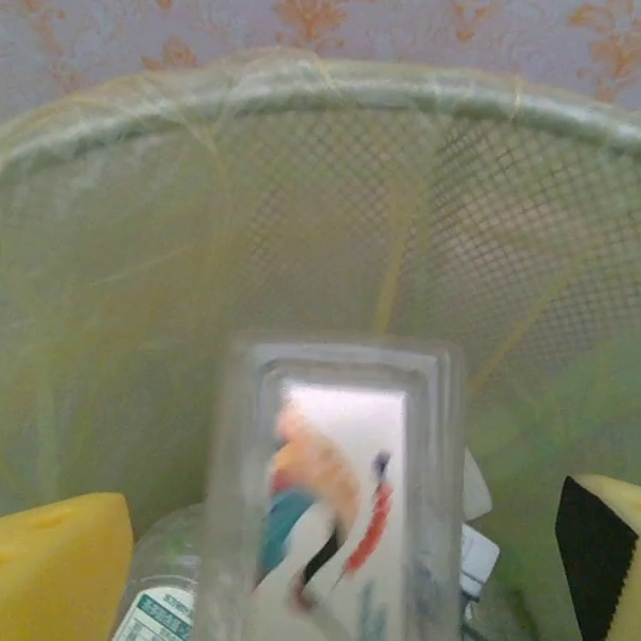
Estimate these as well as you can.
Operator: If a hand at the photo's centre reaches for the bin located at (604, 253), does it go right or left?
Robot: right
Operator: If the right side of the image is trimmed away right up to the gripper, is the bottle located at (159, 598) removed?
Robot: no
